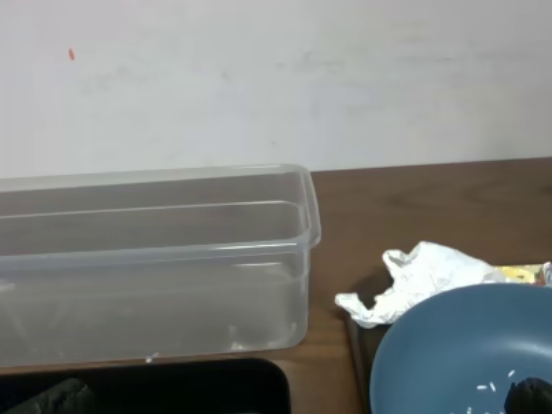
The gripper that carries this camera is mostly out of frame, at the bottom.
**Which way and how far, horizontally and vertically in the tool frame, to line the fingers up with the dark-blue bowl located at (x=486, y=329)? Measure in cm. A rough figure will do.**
The gripper should go 13 centimetres right and 12 centimetres down.

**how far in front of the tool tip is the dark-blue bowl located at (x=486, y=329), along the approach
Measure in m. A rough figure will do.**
It's 0.18 metres.

